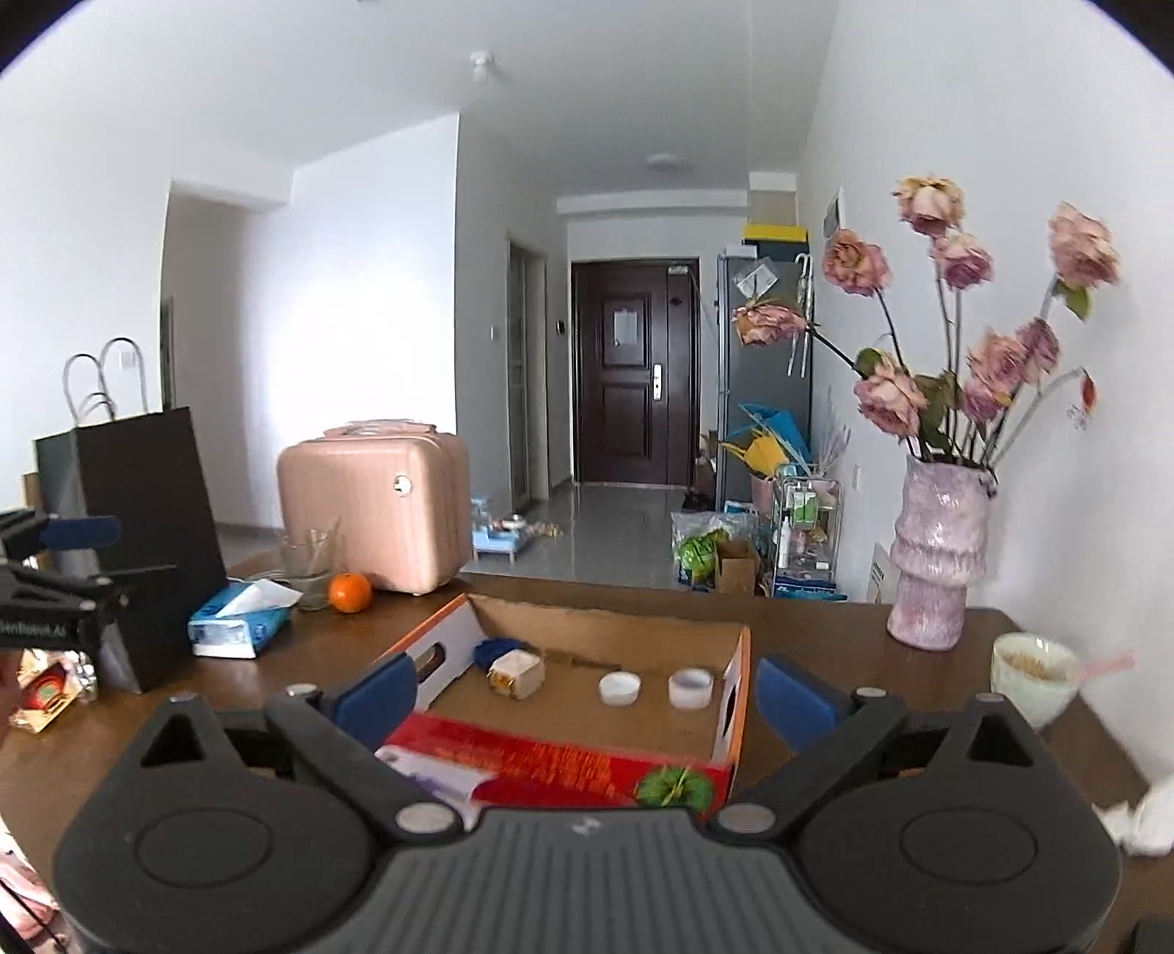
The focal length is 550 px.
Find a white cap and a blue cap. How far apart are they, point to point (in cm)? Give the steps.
White cap: pixel (621, 688), depth ≈ 52.6 cm
Blue cap: pixel (494, 652), depth ≈ 59.2 cm
Offset across the image ≈ 13.9 cm
Depth offset = 59.2 - 52.6 = 6.6 cm
Distance = √(offset across the image² + depth offset²) = √(13.9² + 6.6²) = 15.4 cm
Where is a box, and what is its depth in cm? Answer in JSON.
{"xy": [573, 764], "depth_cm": 37.0}
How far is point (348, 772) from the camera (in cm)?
6.3
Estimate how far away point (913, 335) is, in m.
1.170
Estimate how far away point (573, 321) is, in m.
4.741
